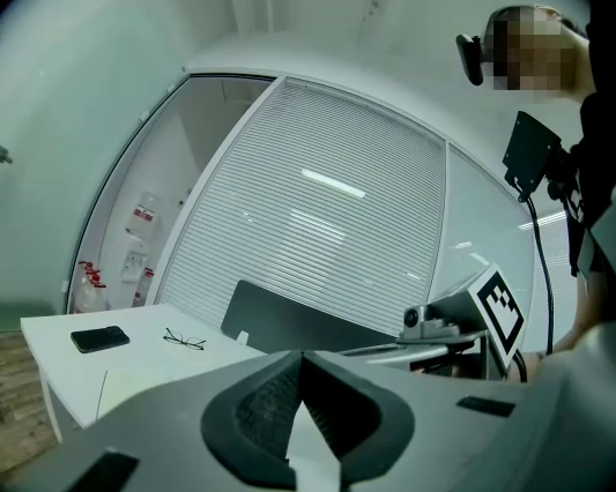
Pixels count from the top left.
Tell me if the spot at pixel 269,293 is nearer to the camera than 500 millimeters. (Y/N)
N.
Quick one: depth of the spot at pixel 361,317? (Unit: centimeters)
71.0 centimeters.
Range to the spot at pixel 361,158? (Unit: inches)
35.3 inches.
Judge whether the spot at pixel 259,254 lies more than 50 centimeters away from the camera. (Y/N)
Y.
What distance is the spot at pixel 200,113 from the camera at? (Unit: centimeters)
167.8 centimeters.
